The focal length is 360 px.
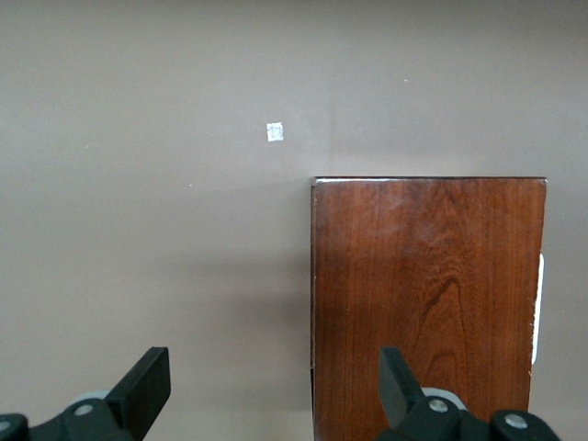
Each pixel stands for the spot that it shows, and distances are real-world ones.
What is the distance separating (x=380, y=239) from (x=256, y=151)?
286mm

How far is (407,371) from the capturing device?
0.127 meters

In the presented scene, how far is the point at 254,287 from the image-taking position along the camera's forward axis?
0.619 m

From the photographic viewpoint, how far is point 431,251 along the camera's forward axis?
0.399 meters

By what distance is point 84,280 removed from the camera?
2.025 feet

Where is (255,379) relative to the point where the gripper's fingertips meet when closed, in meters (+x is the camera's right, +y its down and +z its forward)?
(-0.064, 0.218, 0.475)

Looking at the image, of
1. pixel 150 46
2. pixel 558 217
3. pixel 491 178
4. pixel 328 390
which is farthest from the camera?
pixel 558 217

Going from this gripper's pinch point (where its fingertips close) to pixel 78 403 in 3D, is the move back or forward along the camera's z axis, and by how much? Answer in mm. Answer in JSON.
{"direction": "back", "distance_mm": 55}

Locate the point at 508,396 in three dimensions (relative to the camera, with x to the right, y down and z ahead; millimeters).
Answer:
(252, 204, 419)

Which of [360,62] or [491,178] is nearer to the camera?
[491,178]

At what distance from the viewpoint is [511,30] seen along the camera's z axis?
0.566m

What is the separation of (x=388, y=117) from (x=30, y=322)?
71.6 centimetres

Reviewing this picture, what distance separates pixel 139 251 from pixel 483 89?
0.638 metres

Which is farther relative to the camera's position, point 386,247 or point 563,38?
point 563,38

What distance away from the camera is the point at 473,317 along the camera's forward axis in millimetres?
408

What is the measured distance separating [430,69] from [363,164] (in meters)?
0.187

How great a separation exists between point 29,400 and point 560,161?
102.5 centimetres

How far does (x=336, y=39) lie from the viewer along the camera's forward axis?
0.567m

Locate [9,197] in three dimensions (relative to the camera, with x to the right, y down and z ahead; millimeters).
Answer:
(-487, -45, 598)

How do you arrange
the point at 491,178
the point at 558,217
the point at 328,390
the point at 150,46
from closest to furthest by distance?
the point at 491,178 → the point at 328,390 → the point at 150,46 → the point at 558,217

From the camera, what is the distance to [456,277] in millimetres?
403

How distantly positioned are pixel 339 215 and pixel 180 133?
33.6 centimetres

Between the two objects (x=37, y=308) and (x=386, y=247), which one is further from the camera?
(x=37, y=308)

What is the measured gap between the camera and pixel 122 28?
562mm

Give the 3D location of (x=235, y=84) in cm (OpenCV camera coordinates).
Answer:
(-9.9, -22.6, 57.5)

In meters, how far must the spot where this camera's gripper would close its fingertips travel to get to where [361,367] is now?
0.286

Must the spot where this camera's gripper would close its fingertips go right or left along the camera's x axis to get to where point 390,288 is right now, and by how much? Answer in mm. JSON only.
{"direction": "right", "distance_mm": 116}
